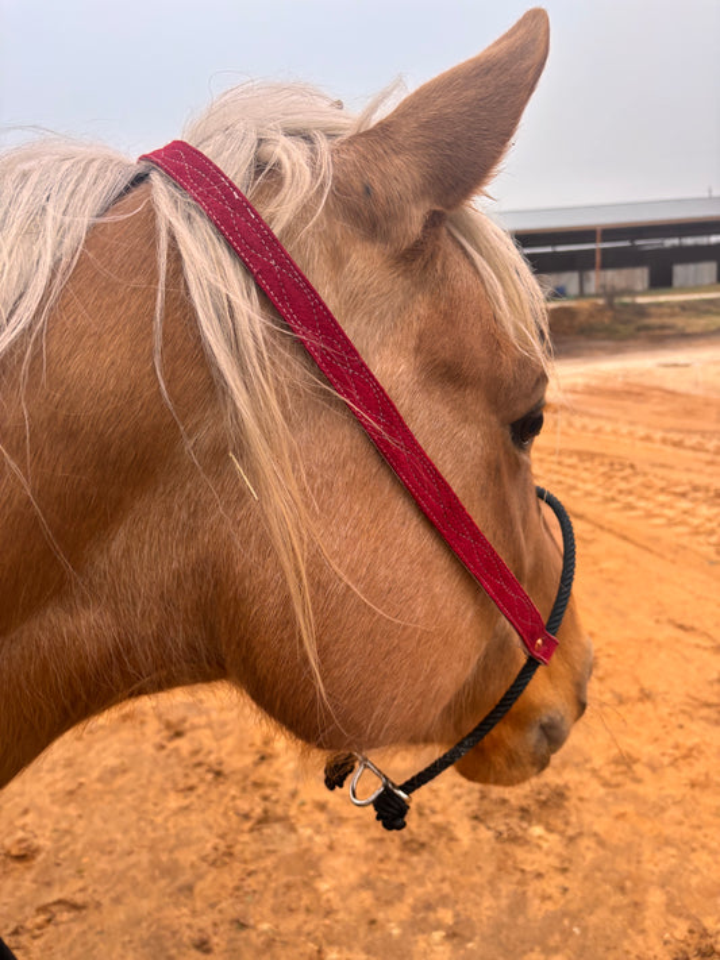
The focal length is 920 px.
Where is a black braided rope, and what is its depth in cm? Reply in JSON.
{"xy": [391, 794], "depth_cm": 70.8}
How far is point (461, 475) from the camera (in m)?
0.589
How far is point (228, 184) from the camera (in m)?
0.528
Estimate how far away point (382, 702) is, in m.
0.568
